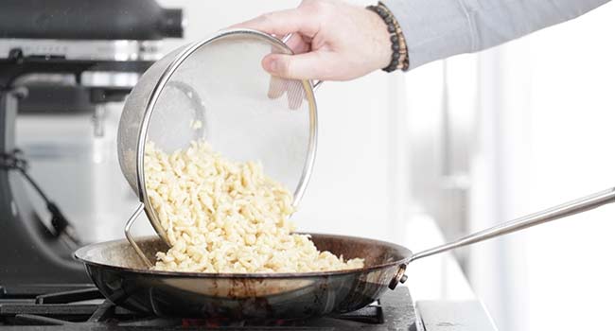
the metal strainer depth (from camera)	1.32 metres
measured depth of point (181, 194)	1.26 metres
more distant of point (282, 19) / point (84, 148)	point (84, 148)
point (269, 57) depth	1.29 metres
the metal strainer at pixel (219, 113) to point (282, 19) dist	0.11 metres
